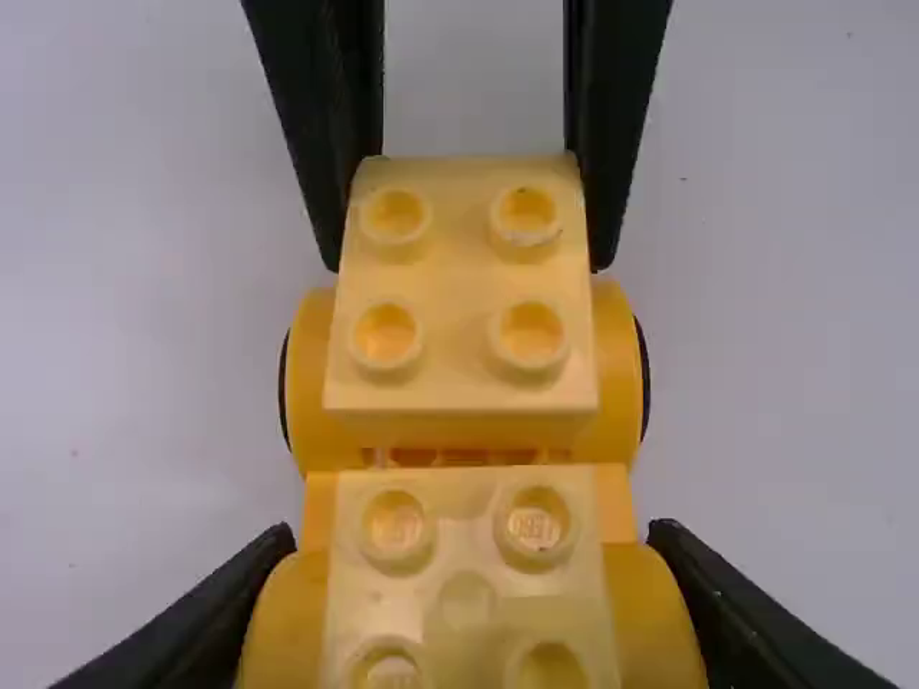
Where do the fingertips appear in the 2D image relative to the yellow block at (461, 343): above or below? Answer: below
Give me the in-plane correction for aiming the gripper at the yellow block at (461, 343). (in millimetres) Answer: left 2 millimetres, up 44 millimetres
